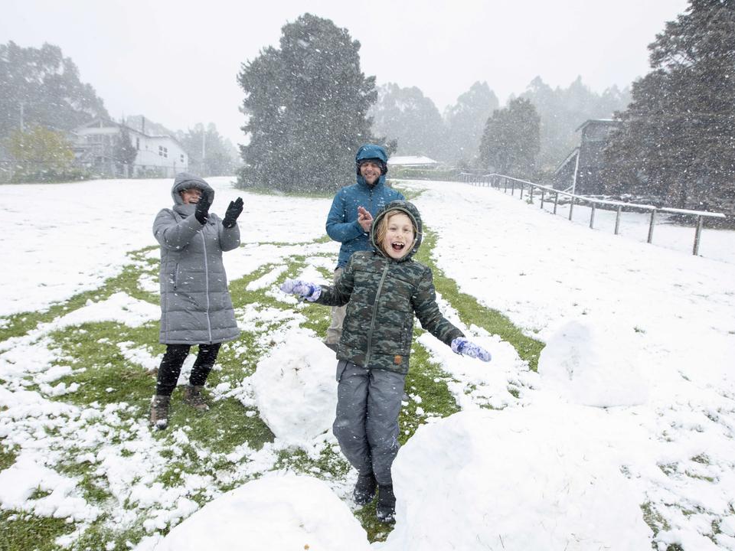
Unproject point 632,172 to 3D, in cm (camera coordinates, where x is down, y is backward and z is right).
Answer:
(-574, -2293, 1478)

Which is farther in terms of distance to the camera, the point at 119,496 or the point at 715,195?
the point at 715,195

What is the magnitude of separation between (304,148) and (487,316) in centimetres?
2072

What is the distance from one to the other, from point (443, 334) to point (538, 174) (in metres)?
45.8

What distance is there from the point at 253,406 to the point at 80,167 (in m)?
34.5

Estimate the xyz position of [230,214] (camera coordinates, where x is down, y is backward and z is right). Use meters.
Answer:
(-0.46, -3.16, -1.02)

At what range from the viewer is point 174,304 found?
3216 millimetres

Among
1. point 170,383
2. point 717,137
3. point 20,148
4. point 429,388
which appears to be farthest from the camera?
point 20,148

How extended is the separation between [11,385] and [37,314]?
2091 millimetres

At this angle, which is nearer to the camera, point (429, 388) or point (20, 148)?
point (429, 388)

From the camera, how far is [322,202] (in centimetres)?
2165

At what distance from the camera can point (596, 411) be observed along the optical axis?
3.53 m

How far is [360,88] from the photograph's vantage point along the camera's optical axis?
83.3ft

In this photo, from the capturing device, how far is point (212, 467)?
2813 millimetres

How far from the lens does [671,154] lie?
2020 centimetres

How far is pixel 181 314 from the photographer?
321 cm

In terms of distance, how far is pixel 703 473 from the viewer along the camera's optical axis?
110 inches

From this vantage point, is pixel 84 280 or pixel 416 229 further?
pixel 84 280

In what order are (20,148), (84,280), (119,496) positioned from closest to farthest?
1. (119,496)
2. (84,280)
3. (20,148)

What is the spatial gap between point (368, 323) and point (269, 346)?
2.53 m

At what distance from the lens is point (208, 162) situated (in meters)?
62.4

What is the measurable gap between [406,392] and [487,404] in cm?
71

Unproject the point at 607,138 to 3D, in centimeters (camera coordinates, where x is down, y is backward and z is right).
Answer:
(-881, -2655, 1551)
